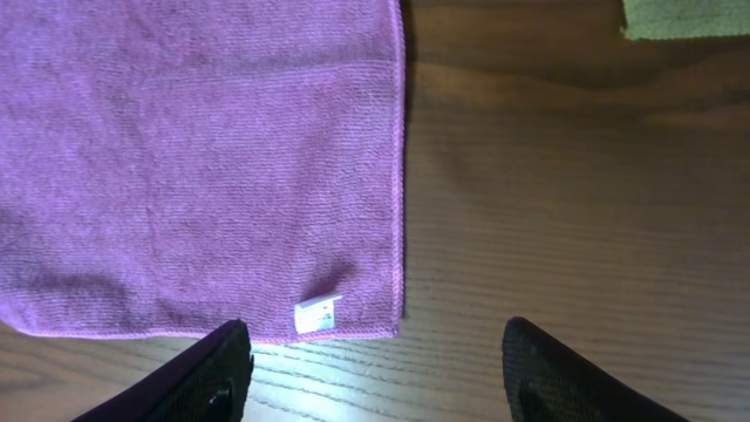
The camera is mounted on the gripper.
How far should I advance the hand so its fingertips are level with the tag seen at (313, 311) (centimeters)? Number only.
8.6

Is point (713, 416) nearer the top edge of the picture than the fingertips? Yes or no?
No

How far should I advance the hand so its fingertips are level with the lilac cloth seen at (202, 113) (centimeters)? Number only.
12.7

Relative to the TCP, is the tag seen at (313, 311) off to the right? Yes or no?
No

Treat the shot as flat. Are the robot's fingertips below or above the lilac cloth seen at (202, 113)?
Below

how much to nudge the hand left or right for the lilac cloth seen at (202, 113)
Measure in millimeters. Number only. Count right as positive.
-89

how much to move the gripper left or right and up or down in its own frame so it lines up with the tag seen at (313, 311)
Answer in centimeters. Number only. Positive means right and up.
(-3.1, -5.9)

